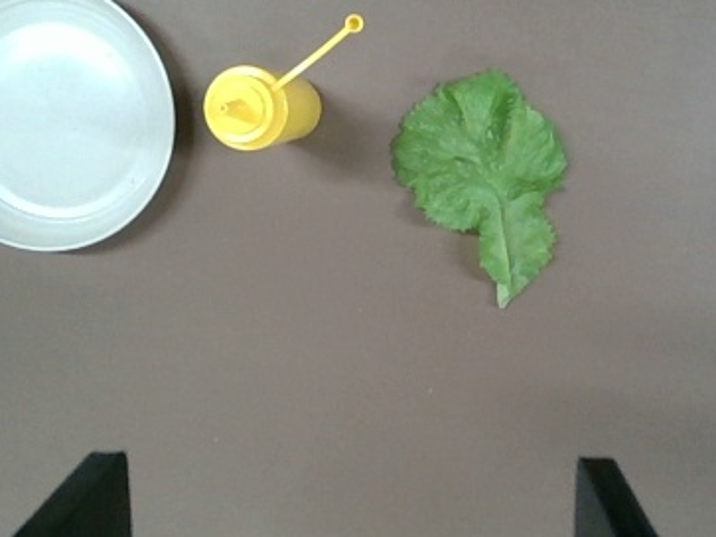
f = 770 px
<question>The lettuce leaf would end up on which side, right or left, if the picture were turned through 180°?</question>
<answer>left</answer>
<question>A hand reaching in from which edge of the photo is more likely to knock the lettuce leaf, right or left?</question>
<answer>right</answer>
